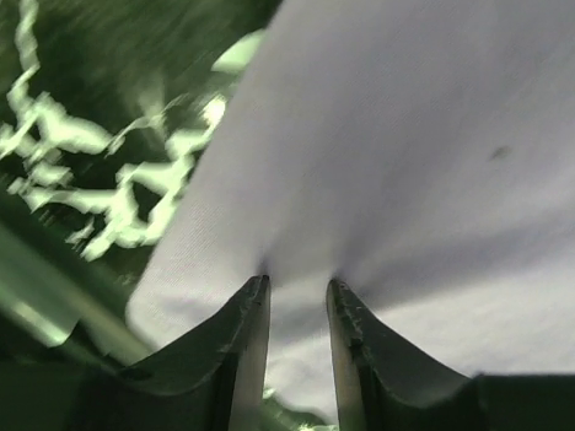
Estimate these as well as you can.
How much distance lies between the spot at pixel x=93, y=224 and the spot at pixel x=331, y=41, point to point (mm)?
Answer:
88
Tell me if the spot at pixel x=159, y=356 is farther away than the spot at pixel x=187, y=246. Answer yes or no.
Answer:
no
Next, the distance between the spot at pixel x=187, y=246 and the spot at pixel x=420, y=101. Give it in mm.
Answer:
79
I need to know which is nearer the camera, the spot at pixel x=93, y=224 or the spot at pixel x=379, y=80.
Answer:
spot at pixel x=379, y=80
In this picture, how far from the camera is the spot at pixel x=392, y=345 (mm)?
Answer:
92
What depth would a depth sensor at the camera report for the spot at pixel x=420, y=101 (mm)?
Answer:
109
